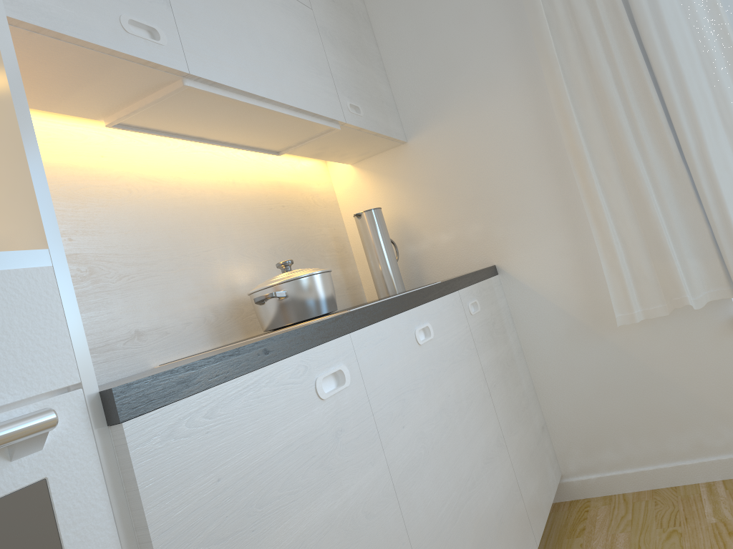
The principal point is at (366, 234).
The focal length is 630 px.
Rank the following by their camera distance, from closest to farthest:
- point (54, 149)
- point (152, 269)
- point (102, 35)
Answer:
1. point (102, 35)
2. point (54, 149)
3. point (152, 269)

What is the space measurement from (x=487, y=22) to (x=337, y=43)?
0.65 meters

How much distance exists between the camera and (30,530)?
60cm

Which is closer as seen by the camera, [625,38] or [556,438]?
[625,38]

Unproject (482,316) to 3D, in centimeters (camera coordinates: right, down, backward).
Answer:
(39, 28, -214)

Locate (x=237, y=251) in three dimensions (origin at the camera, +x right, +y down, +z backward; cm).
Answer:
(-41, 5, -203)

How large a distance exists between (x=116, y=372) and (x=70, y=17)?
78 centimetres

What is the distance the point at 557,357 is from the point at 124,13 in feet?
6.37

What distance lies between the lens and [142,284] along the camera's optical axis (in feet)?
5.31

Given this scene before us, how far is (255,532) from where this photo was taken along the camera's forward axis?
0.85 metres

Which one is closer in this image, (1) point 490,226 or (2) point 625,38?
(2) point 625,38

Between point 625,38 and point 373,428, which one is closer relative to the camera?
point 373,428

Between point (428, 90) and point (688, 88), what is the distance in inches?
38.4

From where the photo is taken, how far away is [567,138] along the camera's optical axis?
2.36 m

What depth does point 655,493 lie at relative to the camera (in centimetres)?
228

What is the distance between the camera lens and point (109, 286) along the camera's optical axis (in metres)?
1.52

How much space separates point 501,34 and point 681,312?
1.25 m

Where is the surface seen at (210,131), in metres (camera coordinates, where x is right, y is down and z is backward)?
(-0.44, -0.29, -1.79)

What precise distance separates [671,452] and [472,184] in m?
1.23

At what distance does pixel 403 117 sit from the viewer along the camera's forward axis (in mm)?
2684

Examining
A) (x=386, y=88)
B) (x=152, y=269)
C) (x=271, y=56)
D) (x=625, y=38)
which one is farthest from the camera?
(x=386, y=88)

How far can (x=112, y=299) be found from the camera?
152 cm

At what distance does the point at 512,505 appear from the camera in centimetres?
182
